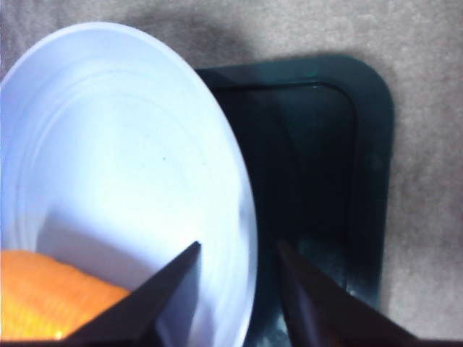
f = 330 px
1. The corn on the left side of the tool?
Yep
2. Approach-axis distance from fingertips to the plate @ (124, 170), please.
6 cm
3. In the direction the fingers point, how far is the black tray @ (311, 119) ahead of the jaws?
3 cm
4. How far do I shift left or right to line up with the black tray?
3 cm to the right
5. In the wrist camera, up or down from the end effector centerline, how far is the corn?
4 cm down
6. left or right of the jaws: the plate
Left
7. What is the projected distance from the fingertips to the corn along the approach direction?
2 cm
